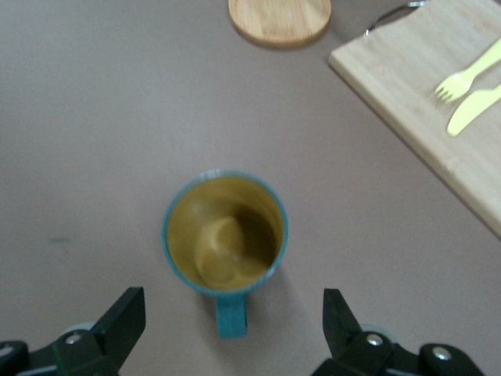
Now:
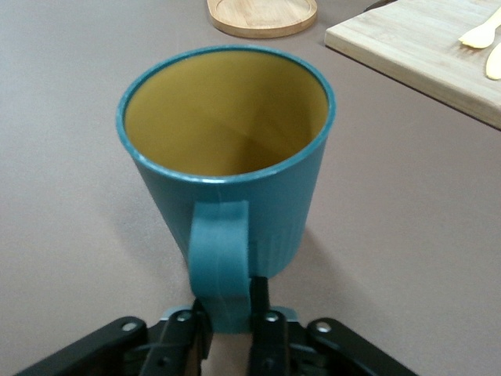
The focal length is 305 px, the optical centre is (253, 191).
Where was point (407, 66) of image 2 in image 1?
[388, 110]
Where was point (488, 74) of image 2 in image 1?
[448, 129]
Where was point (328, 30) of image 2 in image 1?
[332, 54]
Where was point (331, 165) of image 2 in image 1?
[306, 199]
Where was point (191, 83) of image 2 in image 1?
[209, 183]
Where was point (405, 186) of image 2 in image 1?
[353, 222]
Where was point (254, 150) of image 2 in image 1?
[248, 208]
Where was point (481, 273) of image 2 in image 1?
[380, 292]
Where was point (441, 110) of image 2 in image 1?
[404, 153]
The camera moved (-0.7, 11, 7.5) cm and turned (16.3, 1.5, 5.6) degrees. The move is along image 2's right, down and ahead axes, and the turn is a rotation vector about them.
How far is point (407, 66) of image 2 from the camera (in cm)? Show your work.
In image 1: (388, 110)
Lens distortion: small
Without the rotation = (388, 110) rotated by (-16.3, -1.5, -5.6) degrees = (370, 187)
Parallax in y = 187 - 66 = 121 px
Pixels from centre = 187 - 191 = -4 px
Depth = (focal length * move down - pixels from centre * move ahead) / parallax = (305 * 11 - (-4) * 7.5) / 121 = (3355 - (-30)) / 121 = 3385 / 121 = 28.0 cm
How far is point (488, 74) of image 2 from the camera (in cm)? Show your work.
In image 1: (448, 129)
Lens distortion: small
Without the rotation = (448, 129) rotated by (-16.3, -1.5, -5.6) degrees = (430, 199)
Parallax in y = 199 - 74 = 125 px
Pixels from centre = 199 - 191 = 8 px
Depth = (focal length * move down - pixels from centre * move ahead) / parallax = (305 * 11 - 8 * 7.5) / 125 = (3355 - 60) / 125 = 3295 / 125 = 26.4 cm
